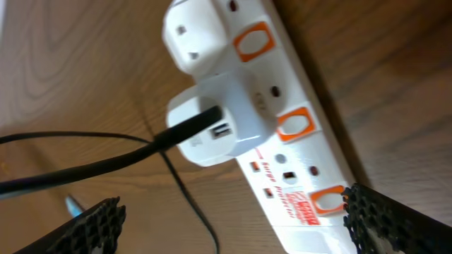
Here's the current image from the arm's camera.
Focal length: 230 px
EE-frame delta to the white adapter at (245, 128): right: 1.1 cm, up: 2.1 cm and forward: 3.4 cm
